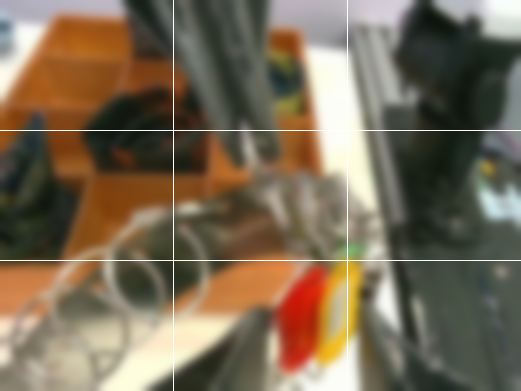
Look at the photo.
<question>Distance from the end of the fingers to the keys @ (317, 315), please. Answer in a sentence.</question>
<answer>Measured from the fingertips, the keys @ (317, 315) is 0.5 centimeters away.</answer>
